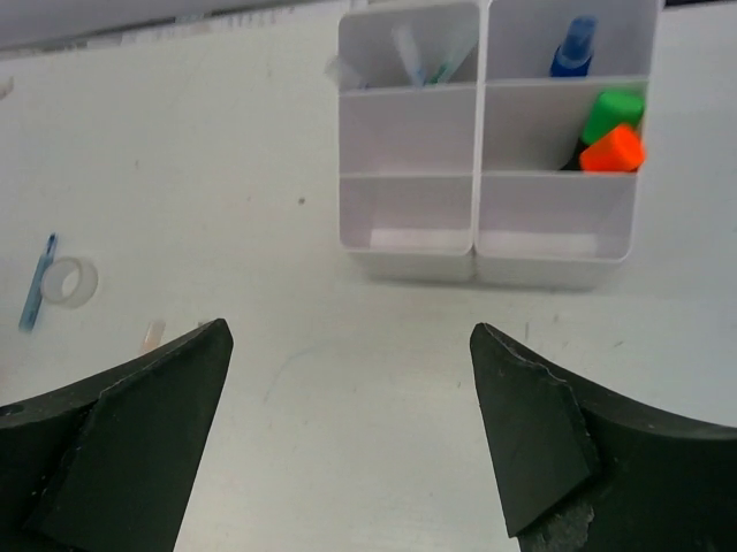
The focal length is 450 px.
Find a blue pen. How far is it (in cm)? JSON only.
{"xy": [31, 307], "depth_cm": 45.8}
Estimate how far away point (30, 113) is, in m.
0.554
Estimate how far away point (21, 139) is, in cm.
54.4
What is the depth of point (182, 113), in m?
0.492
